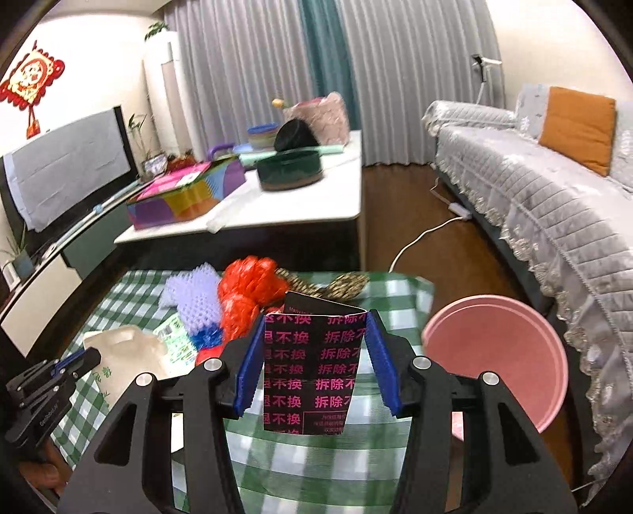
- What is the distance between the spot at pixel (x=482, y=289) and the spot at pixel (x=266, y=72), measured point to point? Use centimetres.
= 221.6
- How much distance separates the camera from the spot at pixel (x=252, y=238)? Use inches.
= 14.8
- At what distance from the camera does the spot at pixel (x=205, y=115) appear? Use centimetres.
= 188.7
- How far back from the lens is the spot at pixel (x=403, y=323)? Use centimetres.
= 28.4
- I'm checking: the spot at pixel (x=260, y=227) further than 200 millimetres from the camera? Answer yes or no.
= yes
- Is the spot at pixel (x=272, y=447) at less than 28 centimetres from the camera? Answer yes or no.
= yes
